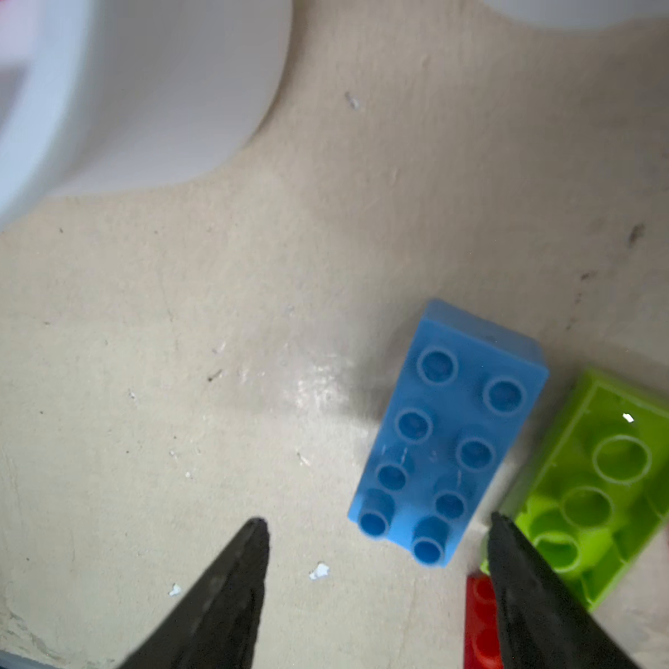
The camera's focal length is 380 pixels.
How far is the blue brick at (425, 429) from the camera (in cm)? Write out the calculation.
Actual size: about 3.0 cm
Opposite edges: (386, 413), (500, 460)
Size in the image = sqrt((500 - 386)^2 + (460 - 413)^2) = 123 px
Depth = focal length * actual size / size in the image = 380 * 3.0 / 123 = 9.3 cm
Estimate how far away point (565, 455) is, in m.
0.098
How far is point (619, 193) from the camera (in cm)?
8.8
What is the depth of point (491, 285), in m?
0.101
